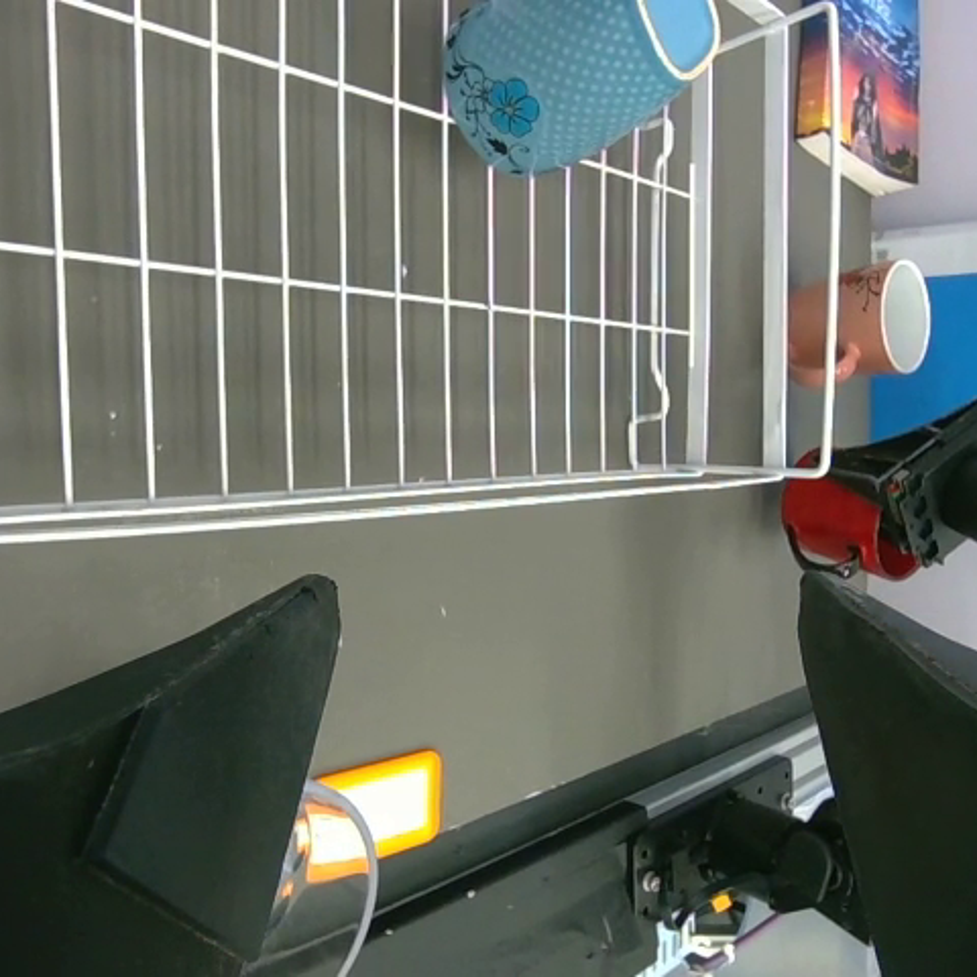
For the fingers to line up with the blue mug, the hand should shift 7 millimetres to the left.
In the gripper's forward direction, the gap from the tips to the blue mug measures 262 millimetres.
